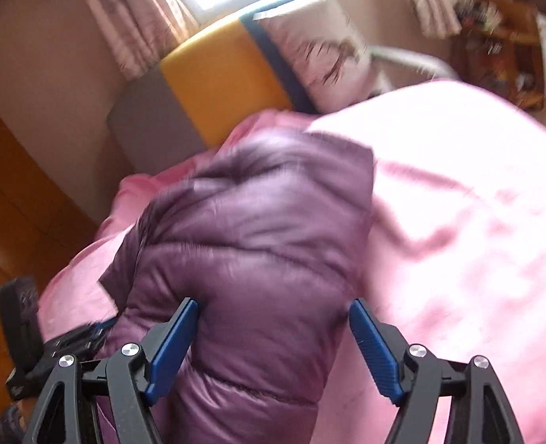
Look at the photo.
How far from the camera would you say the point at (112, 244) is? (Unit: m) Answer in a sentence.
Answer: I'd estimate 0.480 metres.
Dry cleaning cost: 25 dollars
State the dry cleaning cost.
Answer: 25 dollars
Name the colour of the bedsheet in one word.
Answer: pink
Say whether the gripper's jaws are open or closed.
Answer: open
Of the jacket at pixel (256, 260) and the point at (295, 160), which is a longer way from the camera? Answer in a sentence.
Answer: The point at (295, 160) is further.
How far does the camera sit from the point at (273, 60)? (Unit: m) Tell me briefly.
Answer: About 0.775 metres.
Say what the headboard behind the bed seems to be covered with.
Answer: padded fabric or leather
